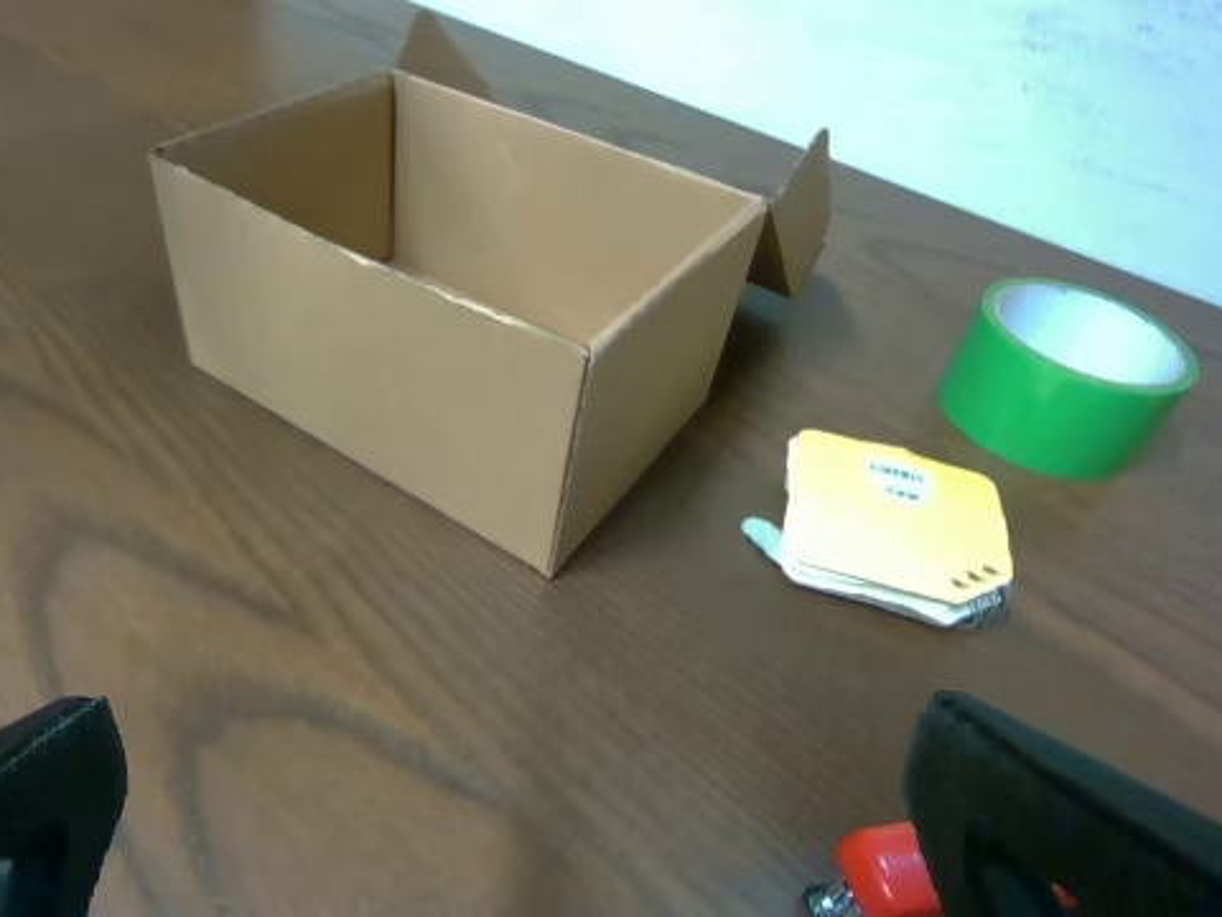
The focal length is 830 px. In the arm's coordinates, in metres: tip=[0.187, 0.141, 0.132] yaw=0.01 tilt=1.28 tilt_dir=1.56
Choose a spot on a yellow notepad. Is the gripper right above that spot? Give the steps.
Yellow notepad: at (892, 538)
Going straight down, the gripper lands: below the picture
Error right in the picture: about 0.147 m
Error up in the picture: about 0.159 m
Picture right, in the arm's axes = (cos(yaw), sin(yaw)) = (cos(0.01), sin(0.01)) = (1.000, 0.010)
Picture up, in the arm's axes = (-sin(yaw), cos(yaw)) = (-0.010, 1.000)
Move = error right * picture right + error up * picture up = 0.147 * (1.000, 0.010) + 0.159 * (-0.010, 1.000) = (0.145, 0.160) m
Goal = tip + move = (0.187, 0.141) + (0.145, 0.160) = (0.332, 0.301) m
Distance to move = sqrt(0.145^2 + 0.160^2) = 0.216 m
Lined up (within 0.02 m)? 0.216 >= 0.02, so no
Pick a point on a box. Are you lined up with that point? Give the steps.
Box: at (512, 289)
Going straight down, the gripper lands: below the picture
Error right in the picture: about 0.007 m
Error up in the picture: about 0.317 m
Picture right, in the arm's axes = (cos(yaw), sin(yaw)) = (cos(0.01), sin(0.01)) = (1.000, 0.010)
Picture up, in the arm's axes = (-sin(yaw), cos(yaw)) = (-0.010, 1.000)
Move = error right * picture right + error up * picture up = 0.007 * (1.000, 0.010) + 0.317 * (-0.010, 1.000) = (0.004, 0.317) m
Goal = tip + move = (0.187, 0.141) + (0.004, 0.317) = (0.191, 0.458) m
Distance to move = sqrt(0.004^2 + 0.317^2) = 0.317 m
Lined up (within 0.02 m)? 0.317 >= 0.02, so no
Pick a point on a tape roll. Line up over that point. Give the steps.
Tape roll: at (1067, 380)
Going straight down, the gripper lands: below the picture
Error right in the picture: about 0.235 m
Error up in the picture: about 0.227 m
Picture right, in the arm's axes = (cos(yaw), sin(yaw)) = (cos(0.01), sin(0.01)) = (1.000, 0.010)
Picture up, in the arm's axes = (-sin(yaw), cos(yaw)) = (-0.010, 1.000)
Move = error right * picture right + error up * picture up = 0.235 * (1.000, 0.010) + 0.227 * (-0.010, 1.000) = (0.233, 0.229) m
Goal = tip + move = (0.187, 0.141) + (0.233, 0.229) = (0.420, 0.370) m
Distance to move = sqrt(0.233^2 + 0.229^2) = 0.327 m
Lined up before the move (within 0.02 m)? 0.327 >= 0.02, so no
